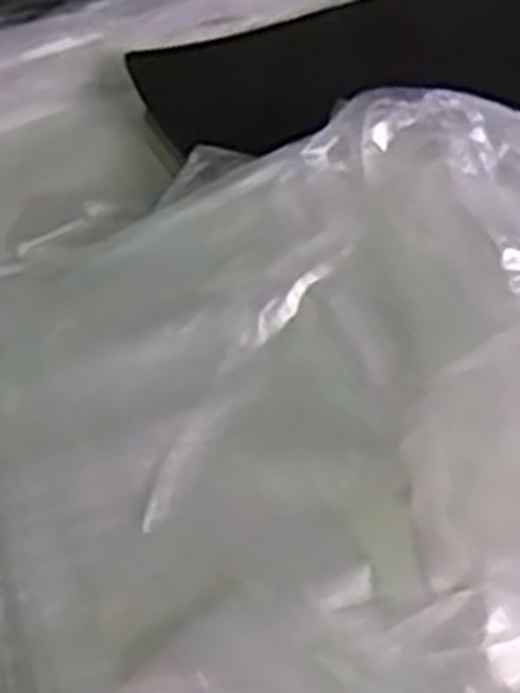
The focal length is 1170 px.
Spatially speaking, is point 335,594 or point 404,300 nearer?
point 335,594

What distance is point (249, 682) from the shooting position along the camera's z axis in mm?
669

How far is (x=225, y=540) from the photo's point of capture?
73.9 cm

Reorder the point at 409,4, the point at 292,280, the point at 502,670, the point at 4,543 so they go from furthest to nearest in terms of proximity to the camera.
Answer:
the point at 409,4 > the point at 292,280 > the point at 4,543 > the point at 502,670

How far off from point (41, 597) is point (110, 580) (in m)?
0.042

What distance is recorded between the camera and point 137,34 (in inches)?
39.36

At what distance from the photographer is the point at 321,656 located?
68.2 centimetres

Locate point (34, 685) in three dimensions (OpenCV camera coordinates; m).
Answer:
(-0.130, 0.197, 0.680)

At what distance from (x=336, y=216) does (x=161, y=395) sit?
17.8 centimetres

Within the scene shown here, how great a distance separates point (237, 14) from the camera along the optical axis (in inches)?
41.10

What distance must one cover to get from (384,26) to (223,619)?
0.629m

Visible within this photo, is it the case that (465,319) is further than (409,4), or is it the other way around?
(409,4)

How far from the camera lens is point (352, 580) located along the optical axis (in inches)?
27.93

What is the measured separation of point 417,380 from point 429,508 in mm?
86

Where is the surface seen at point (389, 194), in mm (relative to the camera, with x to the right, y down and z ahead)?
(92, -107, 827)

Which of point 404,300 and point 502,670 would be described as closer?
point 502,670

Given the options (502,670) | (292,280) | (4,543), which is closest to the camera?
(502,670)

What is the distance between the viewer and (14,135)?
3.268 feet

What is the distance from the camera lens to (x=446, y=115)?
843 mm

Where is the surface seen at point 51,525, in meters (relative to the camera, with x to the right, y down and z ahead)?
(-0.133, 0.115, 0.757)

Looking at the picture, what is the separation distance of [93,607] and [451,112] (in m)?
0.426

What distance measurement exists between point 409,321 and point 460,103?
0.577ft

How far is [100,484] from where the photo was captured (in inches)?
30.48
